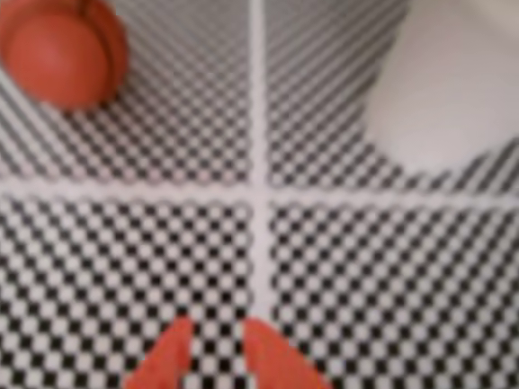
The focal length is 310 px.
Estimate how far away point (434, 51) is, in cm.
11.0
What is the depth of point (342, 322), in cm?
13.9
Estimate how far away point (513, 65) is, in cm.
8.9
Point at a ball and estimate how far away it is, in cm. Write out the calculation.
Pixel: (60, 38)
Endpoints: (12, 76), (110, 8)
Span in pixels = sqrt((110 - 12)^2 + (76 - 8)^2) = 119 px
True span ≈ 5.2 cm
Distance = focal length * true span / span in pixels = 310 * 5.2 / 119 = 13.5 cm
